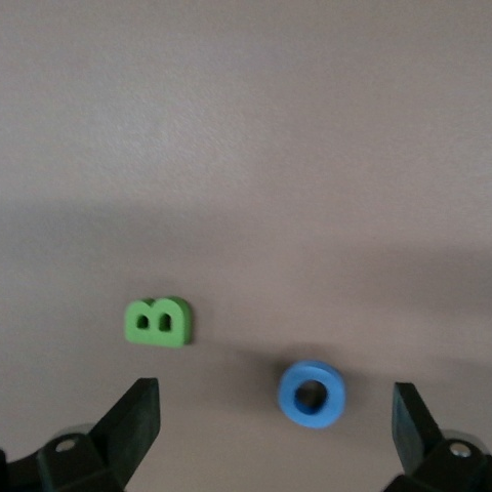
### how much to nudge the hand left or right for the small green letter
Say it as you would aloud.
six centimetres left

